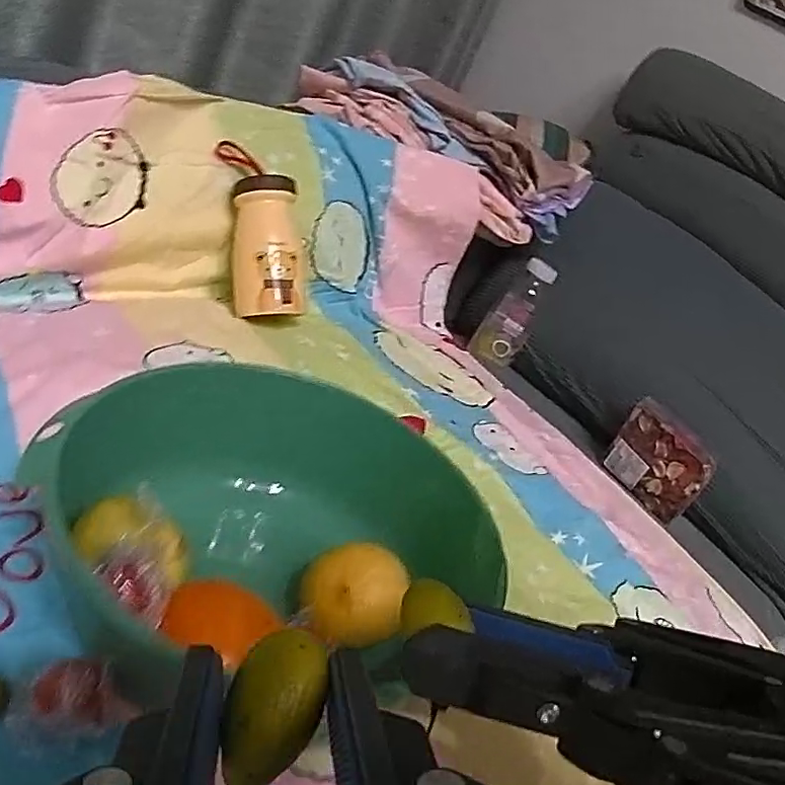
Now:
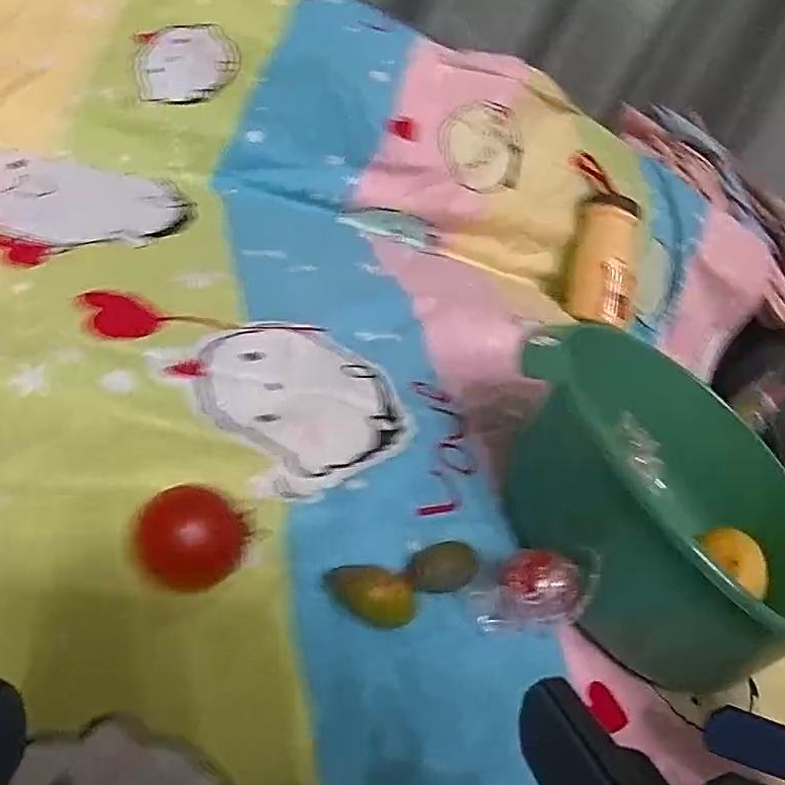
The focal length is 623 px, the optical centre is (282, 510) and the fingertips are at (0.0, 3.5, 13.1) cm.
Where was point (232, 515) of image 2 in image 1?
out of view
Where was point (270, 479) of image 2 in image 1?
out of view
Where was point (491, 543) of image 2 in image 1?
[46, 654]
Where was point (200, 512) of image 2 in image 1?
out of view
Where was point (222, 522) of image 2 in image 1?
out of view
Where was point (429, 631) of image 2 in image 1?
out of view
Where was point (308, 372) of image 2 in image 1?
out of view
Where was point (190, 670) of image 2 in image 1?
out of view
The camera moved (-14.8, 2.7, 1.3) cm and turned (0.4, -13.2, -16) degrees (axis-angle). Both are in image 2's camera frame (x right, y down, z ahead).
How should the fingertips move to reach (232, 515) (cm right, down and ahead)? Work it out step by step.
Same point in image 1: out of view, so can't triangulate
Depth ≈ 18.7 cm
Right of the camera = (x - centre x) * depth / focal length = (232 - 282) * 18.7 / 623 = -1.5 cm
Down from the camera = (y - centre y) * depth / focal length = (515 - 510) * 18.7 / 623 = 0.2 cm
Offset = (right, down, depth) - fingertips = (-1.5, 0.2, 18.7) - (0.0, 3.5, 13.1) = (-1.5, -3.3, 5.6) cm
Between the fingers? no
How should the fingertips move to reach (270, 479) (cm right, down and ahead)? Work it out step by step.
Same point in image 1: out of view, so can't triangulate
Depth ≈ 23.4 cm
Right of the camera = (x - centre x) * depth / focal length = (270 - 282) * 23.4 / 623 = -0.5 cm
Down from the camera = (y - centre y) * depth / focal length = (479 - 510) * 23.4 / 623 = -1.2 cm
Offset = (right, down, depth) - fingertips = (-0.5, -1.2, 23.4) - (0.0, 3.5, 13.1) = (-0.5, -4.7, 10.3) cm
Between the fingers? no
